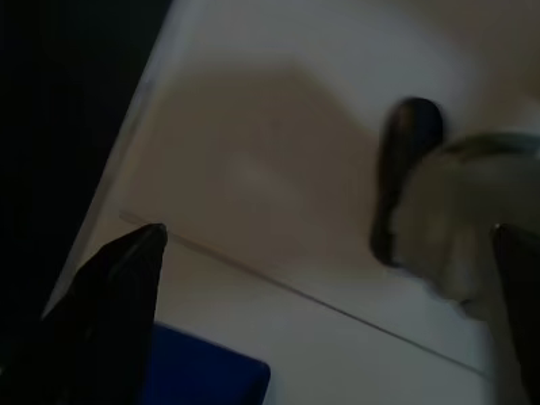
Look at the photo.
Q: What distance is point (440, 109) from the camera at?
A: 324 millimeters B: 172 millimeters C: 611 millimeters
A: C
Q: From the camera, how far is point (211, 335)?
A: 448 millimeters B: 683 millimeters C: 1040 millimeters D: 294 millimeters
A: B
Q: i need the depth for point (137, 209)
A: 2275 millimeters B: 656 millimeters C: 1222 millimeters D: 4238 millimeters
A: B
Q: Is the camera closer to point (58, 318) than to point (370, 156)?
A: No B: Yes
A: B
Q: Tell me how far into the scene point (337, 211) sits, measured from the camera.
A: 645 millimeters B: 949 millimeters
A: A
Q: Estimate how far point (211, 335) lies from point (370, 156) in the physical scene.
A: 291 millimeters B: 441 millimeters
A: A
